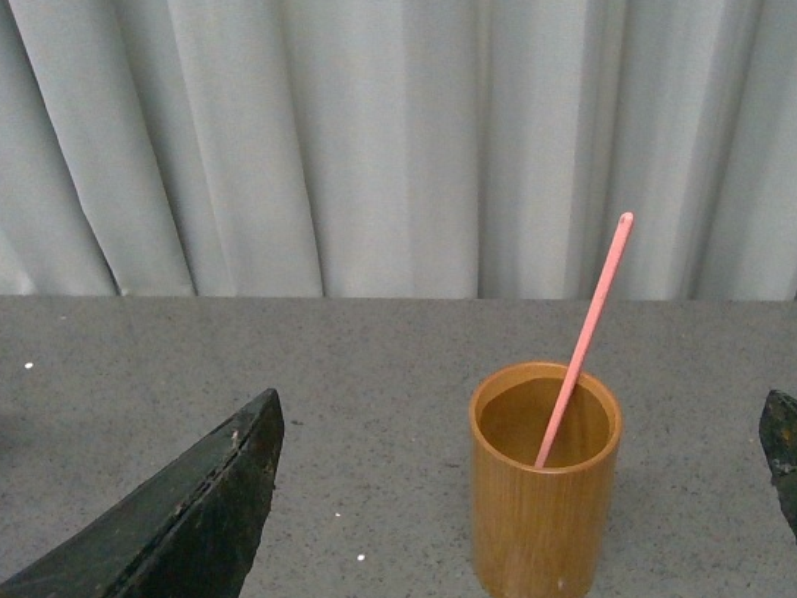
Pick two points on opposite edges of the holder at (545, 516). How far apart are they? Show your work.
True size ≈ 7.3 cm
Edge pixels: (472, 488), (611, 488)
Size in the image = 611 - 472 = 139 px
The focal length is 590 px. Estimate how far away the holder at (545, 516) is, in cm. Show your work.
Depth = focal length * true size / size in the image = 590 * 7.3 / 139 = 31.0 cm
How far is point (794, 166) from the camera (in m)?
0.567
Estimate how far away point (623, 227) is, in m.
0.304
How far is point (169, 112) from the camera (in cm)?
56.4
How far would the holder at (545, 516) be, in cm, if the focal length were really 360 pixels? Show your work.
Depth = focal length * true size / size in the image = 360 * 7.3 / 139 = 18.9 cm
